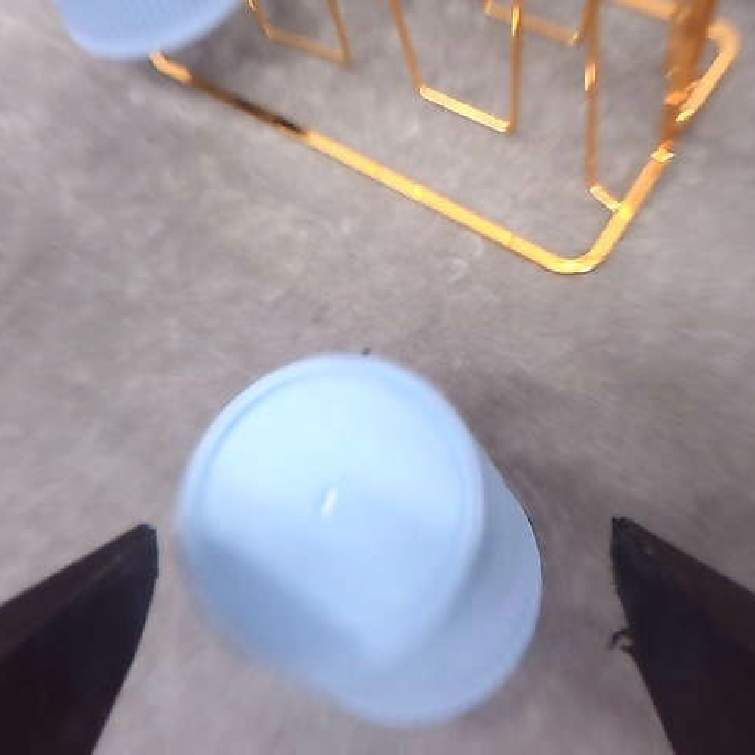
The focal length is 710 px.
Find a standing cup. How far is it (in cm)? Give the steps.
Pixel: (348, 527)
Edges: (230, 639), (487, 458)
Apparent size = √((487 - 230)² + (639 - 458)²) = 314 px
Actual size ≈ 5.5 cm
Distance = focal length × actual size / apparent size = 710 × 5.5 / 314 = 12.4 cm
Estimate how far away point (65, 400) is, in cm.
26.8
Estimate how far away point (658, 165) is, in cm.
26.2
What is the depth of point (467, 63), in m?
0.30
